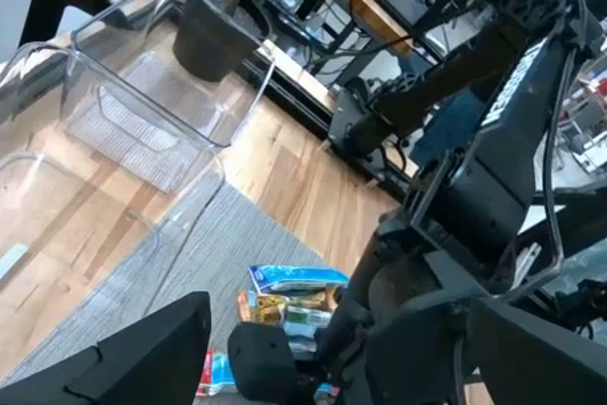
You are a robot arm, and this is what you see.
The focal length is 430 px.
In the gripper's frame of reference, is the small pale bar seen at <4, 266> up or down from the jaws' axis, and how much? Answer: 2.8 inches down
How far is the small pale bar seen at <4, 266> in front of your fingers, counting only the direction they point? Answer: 7.8 inches
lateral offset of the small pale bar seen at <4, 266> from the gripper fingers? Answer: 9.4 inches left
